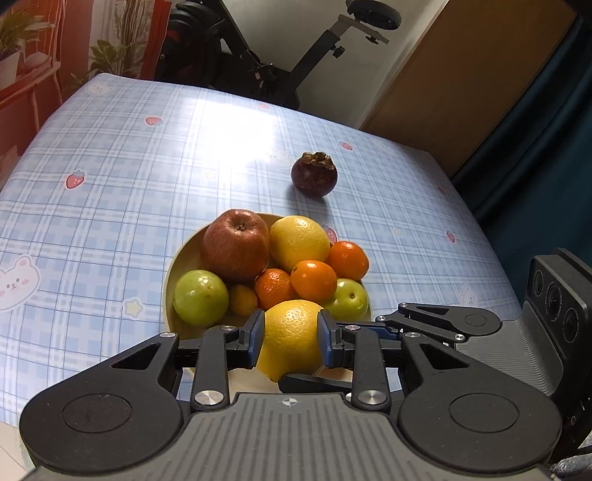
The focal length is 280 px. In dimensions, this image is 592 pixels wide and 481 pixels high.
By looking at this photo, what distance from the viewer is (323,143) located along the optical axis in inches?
17.60

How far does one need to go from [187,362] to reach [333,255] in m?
0.19

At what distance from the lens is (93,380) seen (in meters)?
0.05

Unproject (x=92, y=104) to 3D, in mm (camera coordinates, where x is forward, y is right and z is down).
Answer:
(297, -307, -221)

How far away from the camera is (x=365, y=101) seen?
113.6cm

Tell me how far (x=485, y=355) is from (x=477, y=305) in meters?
0.32

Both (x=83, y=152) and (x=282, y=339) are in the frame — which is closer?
(x=282, y=339)

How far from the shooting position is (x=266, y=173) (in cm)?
34.2

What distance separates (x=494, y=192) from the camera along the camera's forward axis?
1.932 ft

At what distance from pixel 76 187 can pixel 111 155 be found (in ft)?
0.20

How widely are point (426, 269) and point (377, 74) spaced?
1062 mm

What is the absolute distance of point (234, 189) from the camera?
305mm

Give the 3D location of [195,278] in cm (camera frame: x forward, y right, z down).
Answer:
(18.3, -6.8, 2.1)

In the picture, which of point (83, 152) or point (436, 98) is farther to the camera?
point (436, 98)

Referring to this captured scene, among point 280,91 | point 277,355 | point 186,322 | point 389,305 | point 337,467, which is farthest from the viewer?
point 280,91

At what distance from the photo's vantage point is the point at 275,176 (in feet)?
1.13

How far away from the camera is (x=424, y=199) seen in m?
0.48

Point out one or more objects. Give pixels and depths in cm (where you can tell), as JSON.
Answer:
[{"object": "bowl", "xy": [177, 266]}, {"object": "mangosteen", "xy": [313, 174], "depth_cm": 31.3}]
